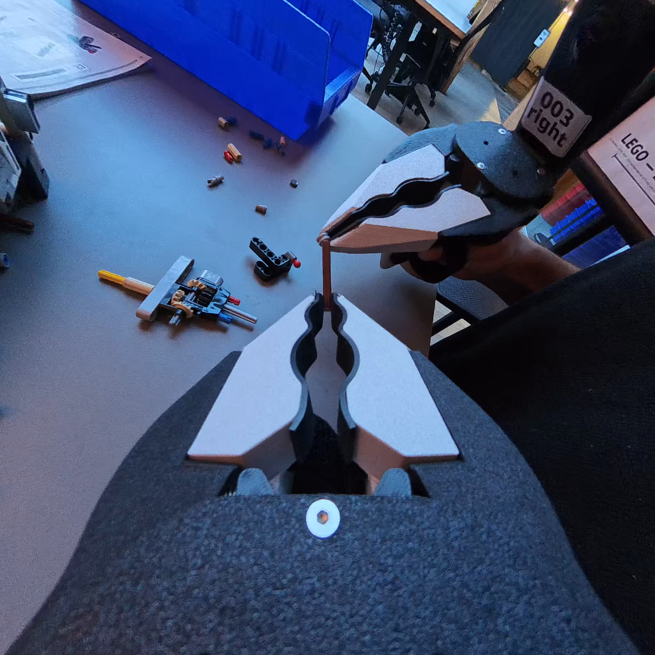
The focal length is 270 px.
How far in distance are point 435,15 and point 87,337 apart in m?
2.816

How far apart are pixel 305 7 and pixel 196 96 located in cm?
23.5

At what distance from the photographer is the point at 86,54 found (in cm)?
25.1

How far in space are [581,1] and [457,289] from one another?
309 mm

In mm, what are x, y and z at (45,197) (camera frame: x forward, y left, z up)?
(173, 178, 82)

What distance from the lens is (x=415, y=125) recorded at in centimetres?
283.1

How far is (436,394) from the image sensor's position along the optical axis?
0.080 metres

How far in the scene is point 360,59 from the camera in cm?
40.0

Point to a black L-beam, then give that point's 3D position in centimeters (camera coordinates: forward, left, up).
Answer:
(271, 260), at (20.7, 4.2, 5.0)

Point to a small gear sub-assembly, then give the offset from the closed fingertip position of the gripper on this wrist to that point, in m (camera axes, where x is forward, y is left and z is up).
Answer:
(188, 297), offset (0.020, 0.088, 0.004)

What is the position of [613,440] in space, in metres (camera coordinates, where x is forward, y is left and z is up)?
(0.156, -0.162, -0.064)

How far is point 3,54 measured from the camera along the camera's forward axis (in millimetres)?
212

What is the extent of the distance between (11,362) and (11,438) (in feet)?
0.118

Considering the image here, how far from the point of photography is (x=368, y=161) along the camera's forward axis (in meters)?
0.390

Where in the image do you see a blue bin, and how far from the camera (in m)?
(248, 53), 0.275 m

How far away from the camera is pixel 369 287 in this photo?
10.32 inches

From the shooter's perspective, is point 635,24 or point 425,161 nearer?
point 635,24

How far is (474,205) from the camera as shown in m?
0.168

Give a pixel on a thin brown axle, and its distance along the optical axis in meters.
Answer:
(326, 276), 0.151 meters

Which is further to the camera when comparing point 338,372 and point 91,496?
point 338,372

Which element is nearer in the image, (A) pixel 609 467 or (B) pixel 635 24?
(B) pixel 635 24
